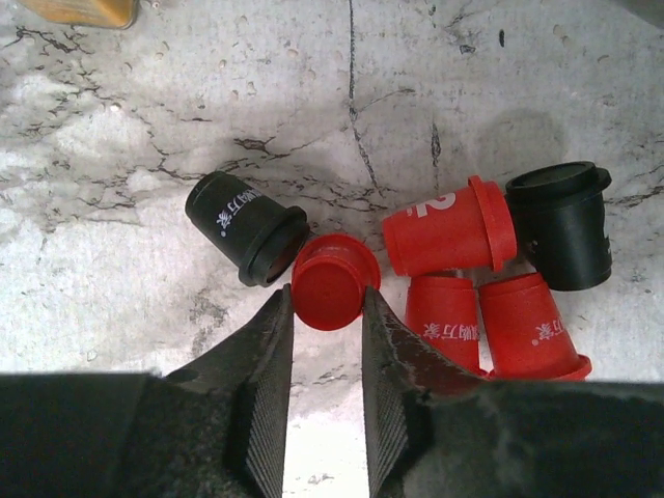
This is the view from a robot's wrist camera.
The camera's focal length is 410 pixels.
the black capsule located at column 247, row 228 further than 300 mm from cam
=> No
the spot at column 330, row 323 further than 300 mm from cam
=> No
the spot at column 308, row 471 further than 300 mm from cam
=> No
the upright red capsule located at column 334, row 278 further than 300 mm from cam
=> No
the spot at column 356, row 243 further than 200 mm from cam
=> No
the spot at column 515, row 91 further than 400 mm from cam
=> No
